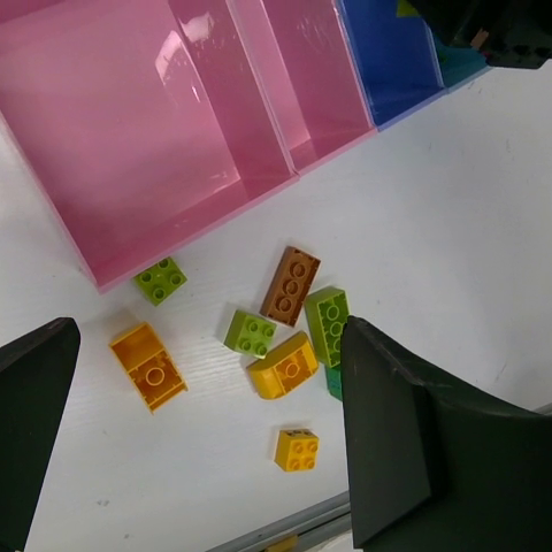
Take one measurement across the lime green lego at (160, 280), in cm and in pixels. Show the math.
Physical size ≈ 3.0 cm
Edges: (144, 292), (177, 268)
Size in pixels = √((177 − 144)² + (292 − 268)²) = 41 px
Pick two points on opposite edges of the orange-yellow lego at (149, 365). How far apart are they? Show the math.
Physical size ≈ 3.1 cm
Edges: (130, 378), (168, 354)
Size in pixels = √((168 − 130)² + (378 − 354)²) = 45 px
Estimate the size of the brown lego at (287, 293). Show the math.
Physical size ≈ 6.3 cm
Edges: (276, 320), (304, 253)
Size in pixels = √((304 − 276)² + (320 − 253)²) = 73 px
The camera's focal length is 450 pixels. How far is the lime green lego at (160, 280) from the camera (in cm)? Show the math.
Distance from the camera = focal length × physical size ÷ size in pixels = 450 × 3.0 ÷ 41 = 32.9 cm
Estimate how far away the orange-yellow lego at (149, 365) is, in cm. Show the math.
Distance from the camera = focal length × physical size ÷ size in pixels = 450 × 3.1 ÷ 45 = 31.0 cm
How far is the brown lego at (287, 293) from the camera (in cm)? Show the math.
Distance from the camera = focal length × physical size ÷ size in pixels = 450 × 6.3 ÷ 73 = 38.8 cm
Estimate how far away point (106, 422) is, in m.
0.35
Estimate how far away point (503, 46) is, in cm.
23.8
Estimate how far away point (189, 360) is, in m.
0.37
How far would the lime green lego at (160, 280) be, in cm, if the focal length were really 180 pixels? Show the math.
Distance from the camera = focal length × physical size ÷ size in pixels = 180 × 3.0 ÷ 41 = 13.2 cm
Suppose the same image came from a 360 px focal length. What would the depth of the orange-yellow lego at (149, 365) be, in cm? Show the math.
Distance from the camera = focal length × physical size ÷ size in pixels = 360 × 3.1 ÷ 45 = 24.8 cm
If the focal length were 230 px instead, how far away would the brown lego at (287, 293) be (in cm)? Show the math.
Distance from the camera = focal length × physical size ÷ size in pixels = 230 × 6.3 ÷ 73 = 19.8 cm
